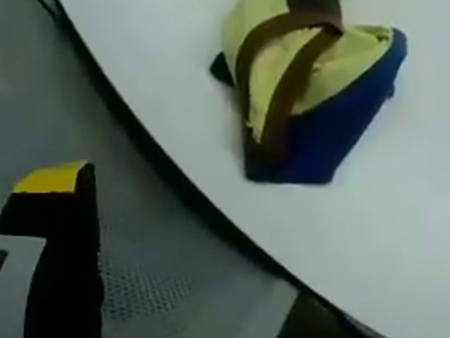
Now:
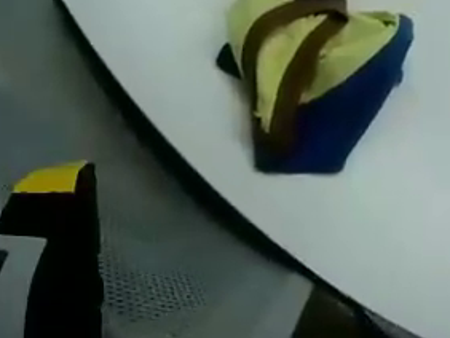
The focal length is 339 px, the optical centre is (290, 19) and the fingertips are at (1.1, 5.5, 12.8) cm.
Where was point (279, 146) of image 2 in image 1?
[271, 157]
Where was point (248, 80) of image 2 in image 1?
[241, 90]
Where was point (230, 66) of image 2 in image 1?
[224, 74]
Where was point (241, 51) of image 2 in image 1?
[235, 61]
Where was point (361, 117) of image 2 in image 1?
[352, 130]
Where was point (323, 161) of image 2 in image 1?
[313, 172]
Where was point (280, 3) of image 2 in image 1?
[275, 15]
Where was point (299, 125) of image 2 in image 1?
[290, 136]
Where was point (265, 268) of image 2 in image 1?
[251, 275]
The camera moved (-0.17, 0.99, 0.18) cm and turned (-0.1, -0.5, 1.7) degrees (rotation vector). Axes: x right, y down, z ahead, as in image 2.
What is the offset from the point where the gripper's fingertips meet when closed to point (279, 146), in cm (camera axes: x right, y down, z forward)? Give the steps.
Same point in image 1: (271, 157)
Lens distortion: too large to triangulate
Estimated depth ≈ 24.7 cm
Right of the camera ≈ -0.9 cm
Down from the camera ≈ 9.8 cm
From the fingertips = (right, down, depth) − fingertips = (-0.9, 9.8, 24.7) − (1.1, 5.5, 12.8) = (-2.0, 4.3, 11.9) cm
Between the fingers? no
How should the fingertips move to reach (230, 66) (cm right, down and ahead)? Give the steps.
Same point in image 1: (224, 74)
Lens distortion: small
With the camera's turn undone = (224, 74) rotated by (0.1, 0.5, -1.7) degrees = (229, 75)
Shift in y = 75 − 66 = 9 px, too small to triangulate
Estimated depth ≈ 30.9 cm
Right of the camera = (x − centre x) × depth ÷ focal length = (230 − 290) × 30.9 ÷ 339 = -5.5 cm
Down from the camera = (y − centre y) × depth ÷ focal length = (66 − 19) × 30.9 ÷ 339 = 4.3 cm
From the fingertips = (right, down, depth) − fingertips = (-5.5, 4.3, 30.9) − (1.1, 5.5, 12.8) = (-6.6, -1.2, 18.1) cm
Between the fingers? no
